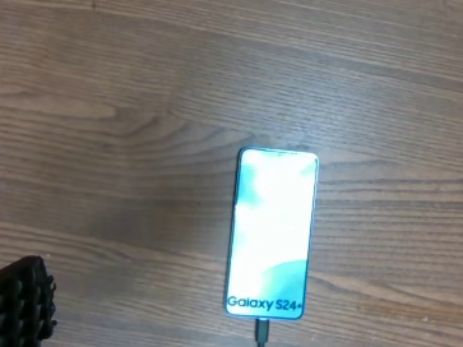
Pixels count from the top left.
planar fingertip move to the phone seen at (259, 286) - right by 0.5 centimetres and down by 22.6 centimetres
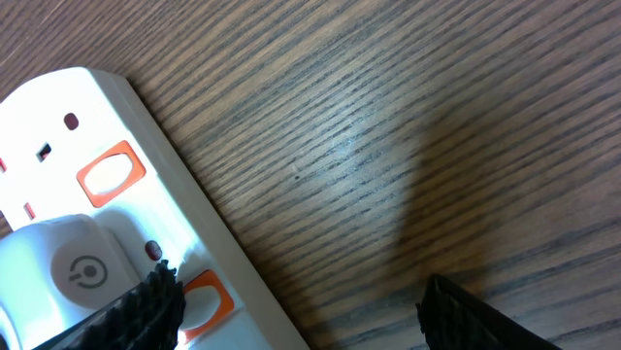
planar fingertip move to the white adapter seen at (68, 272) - left by 6.0 centimetres and up by 1.6 centimetres
